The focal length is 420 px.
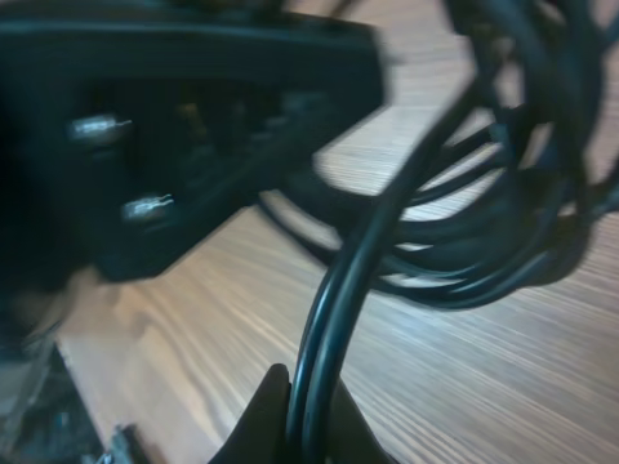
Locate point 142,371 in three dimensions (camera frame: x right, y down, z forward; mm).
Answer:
(-224, 187, 555)

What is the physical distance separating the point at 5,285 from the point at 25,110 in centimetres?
3.9

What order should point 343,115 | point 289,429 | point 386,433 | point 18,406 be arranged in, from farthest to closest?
1. point 18,406
2. point 386,433
3. point 343,115
4. point 289,429

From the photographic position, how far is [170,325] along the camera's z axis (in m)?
0.541

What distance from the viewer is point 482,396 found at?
264 millimetres

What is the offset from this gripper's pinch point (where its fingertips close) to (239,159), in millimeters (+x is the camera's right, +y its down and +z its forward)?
(-15, -51, 1)

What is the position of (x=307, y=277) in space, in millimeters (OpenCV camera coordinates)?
(-2, 44, 399)

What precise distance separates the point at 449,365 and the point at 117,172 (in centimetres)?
25.8

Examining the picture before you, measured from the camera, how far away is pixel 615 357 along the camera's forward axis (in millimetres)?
225

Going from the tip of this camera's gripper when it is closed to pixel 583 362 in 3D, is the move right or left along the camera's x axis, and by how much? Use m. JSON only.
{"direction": "right", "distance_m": 0.155}

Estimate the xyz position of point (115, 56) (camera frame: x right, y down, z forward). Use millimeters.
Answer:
(-37, -33, 78)

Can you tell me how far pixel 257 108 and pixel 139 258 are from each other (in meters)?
0.047

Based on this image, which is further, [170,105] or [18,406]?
[18,406]

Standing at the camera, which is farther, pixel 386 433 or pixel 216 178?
pixel 386 433

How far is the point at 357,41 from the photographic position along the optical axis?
0.085 m

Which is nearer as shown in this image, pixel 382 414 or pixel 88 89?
pixel 88 89

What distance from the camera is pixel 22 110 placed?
0.258 ft

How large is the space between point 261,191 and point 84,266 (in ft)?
0.155

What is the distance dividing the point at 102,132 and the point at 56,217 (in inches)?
0.92

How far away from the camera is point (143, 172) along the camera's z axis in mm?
93

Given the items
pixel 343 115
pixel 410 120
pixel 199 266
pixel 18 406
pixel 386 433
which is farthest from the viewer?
pixel 18 406

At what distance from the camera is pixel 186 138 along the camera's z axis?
91 mm

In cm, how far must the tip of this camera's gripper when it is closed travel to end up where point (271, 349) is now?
31.9

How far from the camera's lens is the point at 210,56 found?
8.2 cm

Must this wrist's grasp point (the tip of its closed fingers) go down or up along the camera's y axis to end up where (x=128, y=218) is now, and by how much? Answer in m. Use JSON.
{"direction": "up", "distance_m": 0.038}

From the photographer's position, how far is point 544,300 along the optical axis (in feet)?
0.841

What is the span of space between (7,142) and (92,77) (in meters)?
0.022
